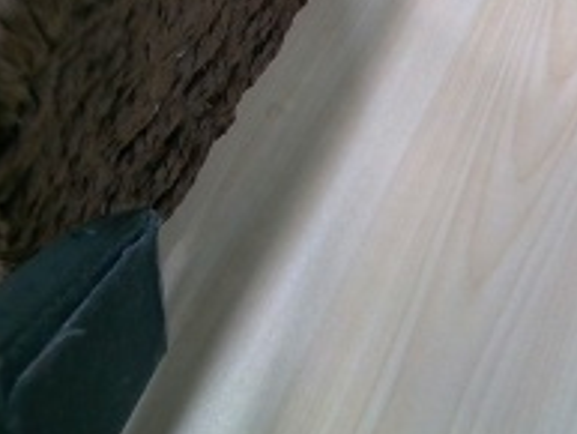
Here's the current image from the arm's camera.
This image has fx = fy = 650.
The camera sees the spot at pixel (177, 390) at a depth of 17.7 centimeters.
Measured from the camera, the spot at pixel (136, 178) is 15.7 centimeters away.
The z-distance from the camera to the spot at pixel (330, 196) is 19.8 centimeters.
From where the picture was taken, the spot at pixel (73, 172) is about 10.9 centimeters away.
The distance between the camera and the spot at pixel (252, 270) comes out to 18.9 centimeters.
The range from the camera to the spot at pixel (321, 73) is 21.2 centimeters.
